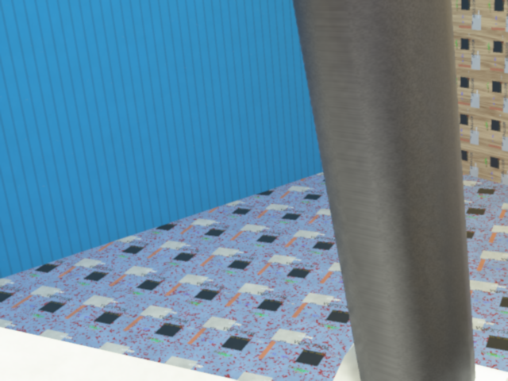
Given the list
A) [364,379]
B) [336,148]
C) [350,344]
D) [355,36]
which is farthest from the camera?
[350,344]

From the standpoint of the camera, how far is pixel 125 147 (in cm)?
318.4

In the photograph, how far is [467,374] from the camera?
371 millimetres

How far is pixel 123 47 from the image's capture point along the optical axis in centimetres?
306.8

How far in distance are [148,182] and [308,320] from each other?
3.874 ft

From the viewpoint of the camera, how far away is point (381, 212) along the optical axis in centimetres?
30.8

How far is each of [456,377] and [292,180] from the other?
3443 mm

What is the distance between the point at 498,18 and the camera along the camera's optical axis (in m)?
3.280

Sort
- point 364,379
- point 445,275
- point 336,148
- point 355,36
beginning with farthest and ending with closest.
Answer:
point 364,379 > point 445,275 > point 336,148 > point 355,36

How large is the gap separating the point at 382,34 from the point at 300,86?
3458 millimetres

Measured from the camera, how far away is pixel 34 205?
299.9 centimetres

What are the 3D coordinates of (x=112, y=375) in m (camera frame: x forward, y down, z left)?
(0.656, 0.170, 0.130)

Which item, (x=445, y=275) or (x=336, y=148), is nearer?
(x=336, y=148)

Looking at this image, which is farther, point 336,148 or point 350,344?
point 350,344

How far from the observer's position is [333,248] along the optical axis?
9.787 feet

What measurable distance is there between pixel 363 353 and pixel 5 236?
2808 mm

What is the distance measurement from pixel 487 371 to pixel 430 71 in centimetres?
19.9

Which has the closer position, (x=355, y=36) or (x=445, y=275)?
(x=355, y=36)

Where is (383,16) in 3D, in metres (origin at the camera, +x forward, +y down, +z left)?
(0.263, -0.064, -0.048)

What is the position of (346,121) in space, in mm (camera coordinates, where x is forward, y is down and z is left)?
(292, -28, -38)

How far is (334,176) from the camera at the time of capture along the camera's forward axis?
0.315 metres

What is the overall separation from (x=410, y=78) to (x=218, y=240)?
2902 millimetres

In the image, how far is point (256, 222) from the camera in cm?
331.8
